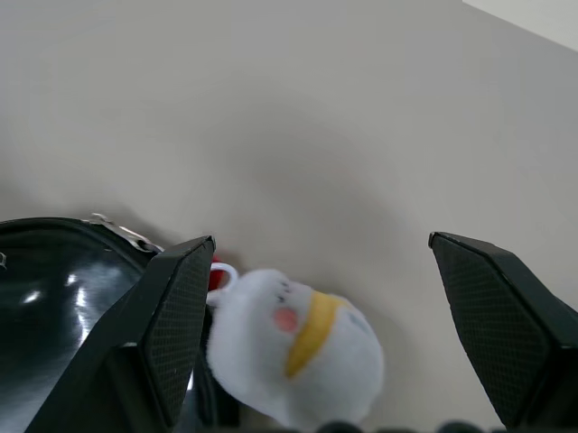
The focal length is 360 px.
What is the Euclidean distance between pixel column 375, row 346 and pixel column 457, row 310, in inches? 2.1
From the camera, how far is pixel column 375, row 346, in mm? 136
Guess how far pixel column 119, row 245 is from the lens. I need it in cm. 15.5
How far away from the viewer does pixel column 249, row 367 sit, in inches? 4.9
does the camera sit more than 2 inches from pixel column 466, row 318 Yes
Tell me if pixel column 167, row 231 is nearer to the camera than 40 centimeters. Yes
